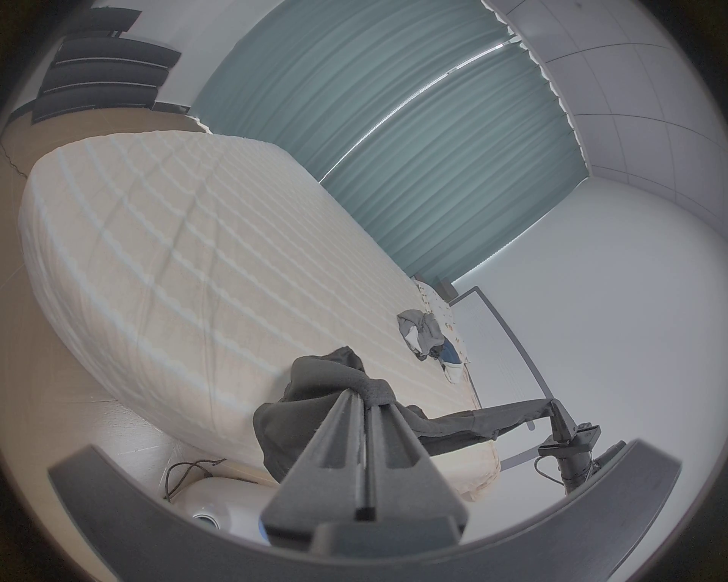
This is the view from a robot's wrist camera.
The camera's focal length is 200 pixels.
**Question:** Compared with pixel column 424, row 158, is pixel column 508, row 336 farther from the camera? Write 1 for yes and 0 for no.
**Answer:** 0

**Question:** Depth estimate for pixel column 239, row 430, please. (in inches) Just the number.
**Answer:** 8.0

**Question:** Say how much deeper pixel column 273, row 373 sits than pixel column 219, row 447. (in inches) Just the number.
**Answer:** 4.3

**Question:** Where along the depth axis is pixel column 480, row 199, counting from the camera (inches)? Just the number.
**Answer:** 62.8

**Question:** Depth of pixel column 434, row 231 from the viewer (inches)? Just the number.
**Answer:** 70.9

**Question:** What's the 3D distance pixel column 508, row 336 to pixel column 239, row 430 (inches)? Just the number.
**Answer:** 62.0

